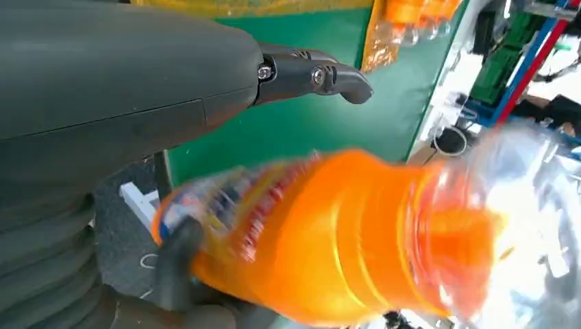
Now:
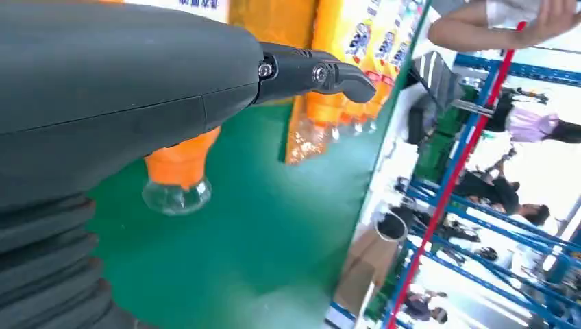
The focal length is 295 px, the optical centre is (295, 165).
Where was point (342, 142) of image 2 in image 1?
[410, 51]
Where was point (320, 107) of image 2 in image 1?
[401, 8]
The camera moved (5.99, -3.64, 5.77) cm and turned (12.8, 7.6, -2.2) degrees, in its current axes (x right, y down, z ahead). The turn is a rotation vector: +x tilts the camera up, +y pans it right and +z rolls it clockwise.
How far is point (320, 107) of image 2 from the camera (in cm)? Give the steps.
In image 1: (401, 8)
Lens distortion: small
With the camera's turn undone = (401, 8) rotated by (-12.8, -7.6, 2.2) degrees = (356, 92)
Disparity in x = 356 - 320 = 36 px
Pixels from centre = 356 - 295 = 61 px
Depth = (focal length · move right - pixels from centre · move ahead) / disparity = (295 · 5.99 - 61 · 5.77) / 36 = (1767.05 - 351.97) / 36 = 1415.08 / 36 = 39.3 cm
